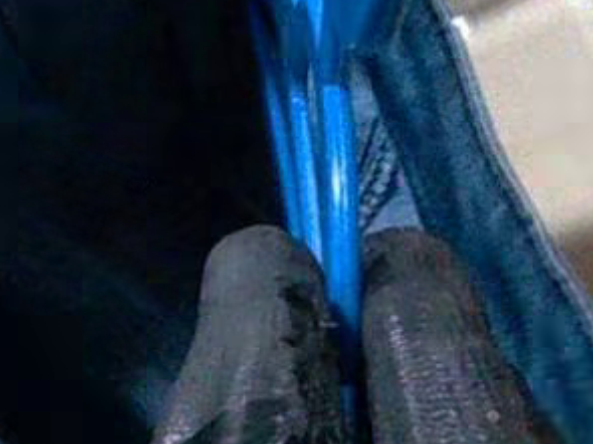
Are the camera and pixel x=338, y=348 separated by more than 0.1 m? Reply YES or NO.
NO.
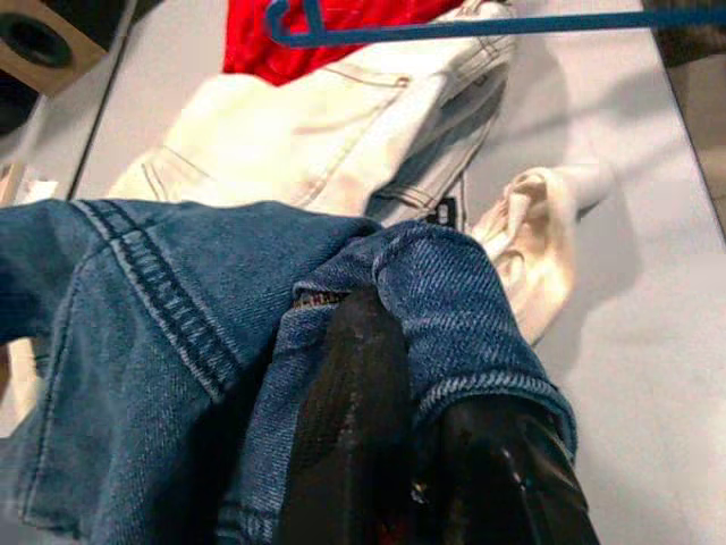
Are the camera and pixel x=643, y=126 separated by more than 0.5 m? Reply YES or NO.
NO.
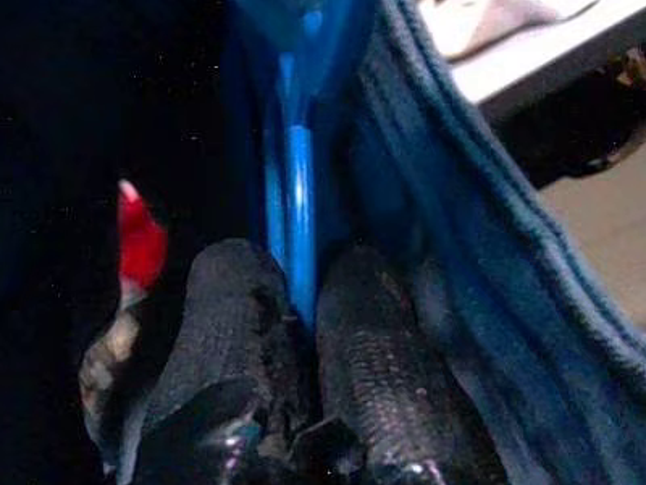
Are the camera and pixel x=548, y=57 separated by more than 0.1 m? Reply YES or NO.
YES.
